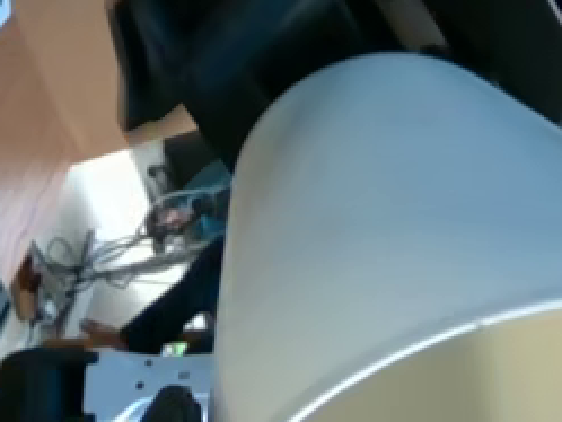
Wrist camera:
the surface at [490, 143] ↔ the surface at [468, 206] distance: 17 mm.
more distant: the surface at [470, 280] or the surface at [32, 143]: The surface at [32, 143].
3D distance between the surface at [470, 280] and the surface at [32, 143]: 872 mm.
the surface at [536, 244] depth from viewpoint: 72 mm.
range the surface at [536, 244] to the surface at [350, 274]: 17 mm.
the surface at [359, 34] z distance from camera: 183 mm.
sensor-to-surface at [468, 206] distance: 80 mm.
